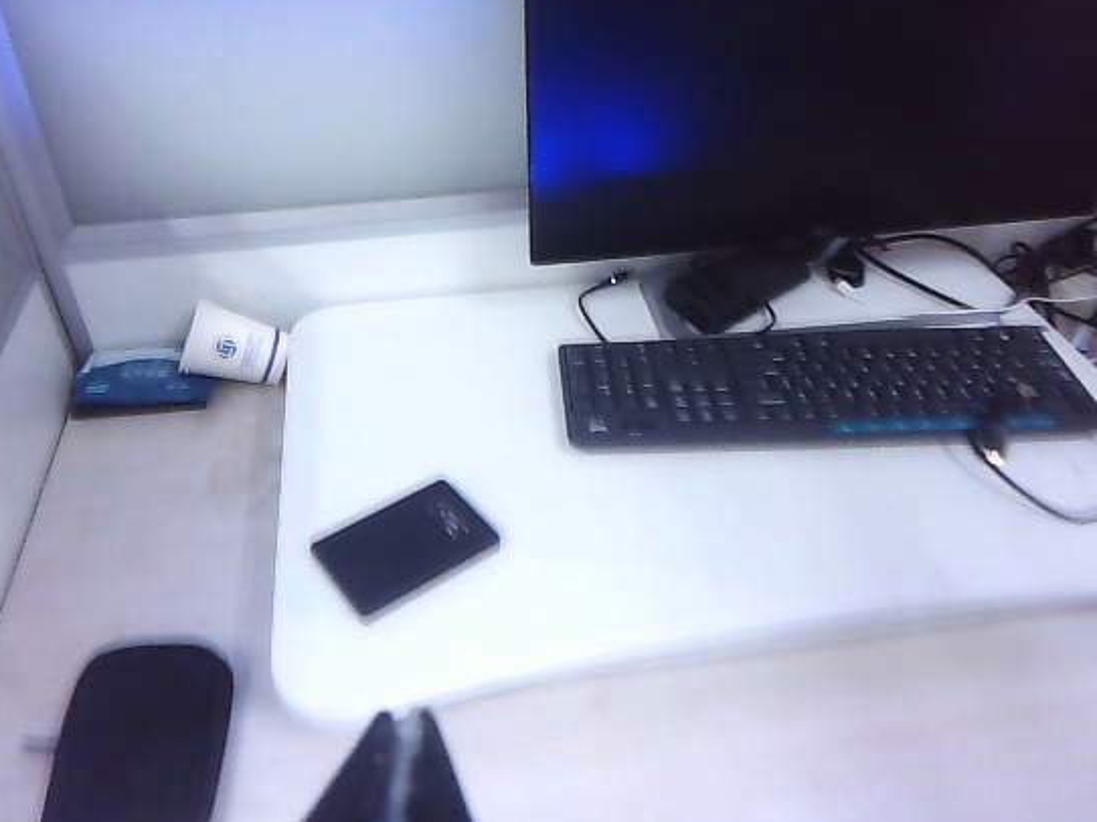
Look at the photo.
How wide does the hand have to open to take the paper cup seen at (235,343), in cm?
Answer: Looks like 6.3 cm.
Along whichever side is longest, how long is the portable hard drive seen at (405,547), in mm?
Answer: I'd say 118 mm.
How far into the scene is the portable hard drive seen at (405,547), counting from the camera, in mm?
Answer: It's roughly 675 mm from the lens.
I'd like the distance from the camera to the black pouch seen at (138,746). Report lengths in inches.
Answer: 23.6 in.
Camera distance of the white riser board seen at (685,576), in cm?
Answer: 66.2 cm or so.
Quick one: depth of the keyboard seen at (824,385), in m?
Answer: 0.794 m or so.
